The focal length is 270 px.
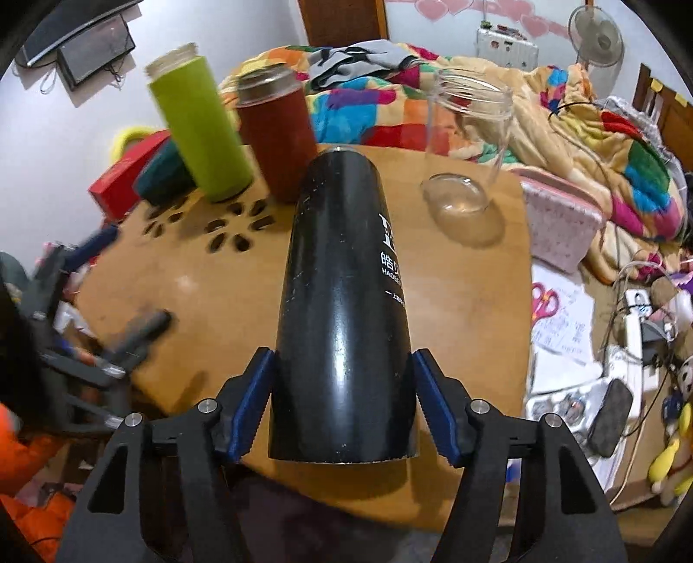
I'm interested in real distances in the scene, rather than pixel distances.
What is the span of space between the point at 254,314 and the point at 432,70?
0.75 m

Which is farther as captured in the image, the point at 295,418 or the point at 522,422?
the point at 295,418

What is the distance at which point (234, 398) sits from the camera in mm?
78

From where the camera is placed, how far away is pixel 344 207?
0.14 metres

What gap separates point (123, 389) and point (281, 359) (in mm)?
96

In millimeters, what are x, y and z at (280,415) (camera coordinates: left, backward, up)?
(23, -92, -48)

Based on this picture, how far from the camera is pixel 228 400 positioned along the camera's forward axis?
7.7 centimetres

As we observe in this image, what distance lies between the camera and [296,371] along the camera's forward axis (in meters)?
0.10

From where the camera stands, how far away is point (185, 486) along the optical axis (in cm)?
4.2

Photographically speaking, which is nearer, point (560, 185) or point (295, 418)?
point (295, 418)

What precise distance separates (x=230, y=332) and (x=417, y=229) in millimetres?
169

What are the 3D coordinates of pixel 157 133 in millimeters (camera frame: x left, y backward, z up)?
(520, -530, 437)

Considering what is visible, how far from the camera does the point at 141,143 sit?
509 millimetres

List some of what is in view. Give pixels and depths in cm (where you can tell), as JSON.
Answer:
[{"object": "tall black cup", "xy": [342, 303], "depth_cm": 10.6}, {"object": "round wooden table", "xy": [208, 312], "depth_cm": 19.6}, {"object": "clear plastic jar", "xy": [468, 143]}]

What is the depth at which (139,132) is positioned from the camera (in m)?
0.92

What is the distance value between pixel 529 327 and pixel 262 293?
20.3 cm

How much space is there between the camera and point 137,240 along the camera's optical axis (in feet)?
0.89

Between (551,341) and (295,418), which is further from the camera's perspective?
(551,341)
